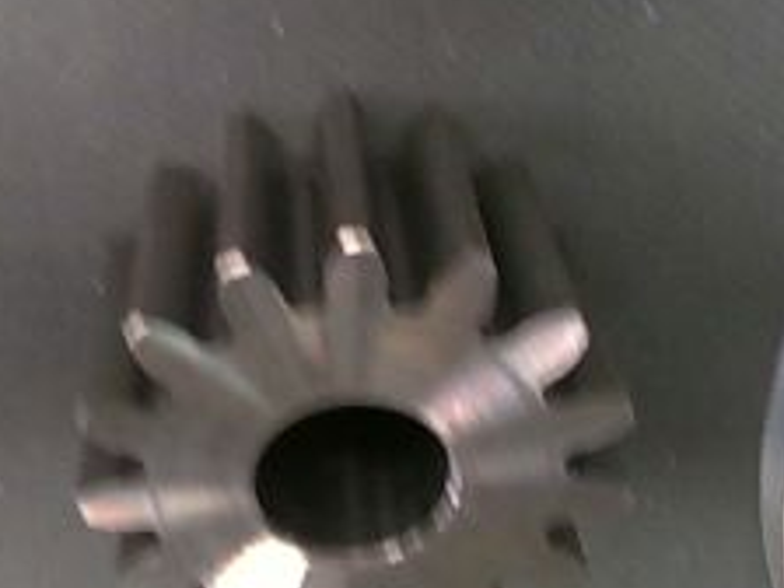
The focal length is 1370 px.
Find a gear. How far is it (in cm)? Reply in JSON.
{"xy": [344, 404], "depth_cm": 10.0}
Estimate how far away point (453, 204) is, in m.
0.11
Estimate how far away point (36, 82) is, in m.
0.11
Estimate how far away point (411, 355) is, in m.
0.10
